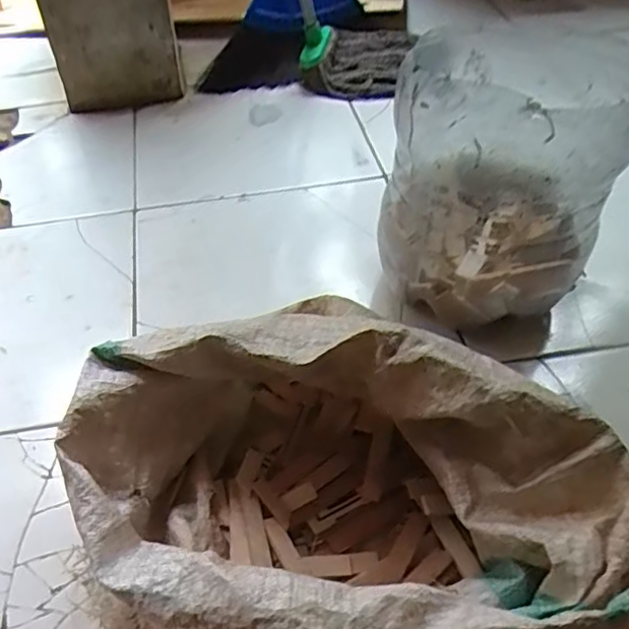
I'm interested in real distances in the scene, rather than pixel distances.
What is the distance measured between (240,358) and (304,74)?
0.850 metres

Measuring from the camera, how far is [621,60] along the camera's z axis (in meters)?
0.693

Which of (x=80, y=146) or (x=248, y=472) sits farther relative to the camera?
(x=80, y=146)

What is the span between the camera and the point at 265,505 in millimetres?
579

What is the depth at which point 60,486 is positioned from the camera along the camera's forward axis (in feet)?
2.059

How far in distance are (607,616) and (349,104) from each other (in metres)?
0.938

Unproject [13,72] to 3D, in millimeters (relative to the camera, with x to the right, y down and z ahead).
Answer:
(-635, -508, 1300)

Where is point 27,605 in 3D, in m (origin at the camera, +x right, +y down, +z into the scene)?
(-0.267, 0.271, 0.538)

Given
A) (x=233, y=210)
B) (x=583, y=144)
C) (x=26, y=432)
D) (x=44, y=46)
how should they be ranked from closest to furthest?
(x=583, y=144) < (x=26, y=432) < (x=233, y=210) < (x=44, y=46)

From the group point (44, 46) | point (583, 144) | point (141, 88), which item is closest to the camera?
point (583, 144)

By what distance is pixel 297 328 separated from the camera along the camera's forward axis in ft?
1.879

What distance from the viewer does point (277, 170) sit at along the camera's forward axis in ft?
3.794

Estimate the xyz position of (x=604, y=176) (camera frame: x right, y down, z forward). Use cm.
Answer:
(26.5, -12.5, 61.5)

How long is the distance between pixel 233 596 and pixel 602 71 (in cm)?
64.5

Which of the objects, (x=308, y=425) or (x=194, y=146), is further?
(x=194, y=146)

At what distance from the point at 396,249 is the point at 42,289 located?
0.483m

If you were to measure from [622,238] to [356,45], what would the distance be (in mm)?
644

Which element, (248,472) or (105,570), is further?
(248,472)

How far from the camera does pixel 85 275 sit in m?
0.850

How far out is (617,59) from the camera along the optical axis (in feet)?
2.288

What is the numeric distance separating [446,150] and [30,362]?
539 mm

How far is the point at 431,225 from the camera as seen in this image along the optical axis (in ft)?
2.448

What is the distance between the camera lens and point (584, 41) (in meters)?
0.739
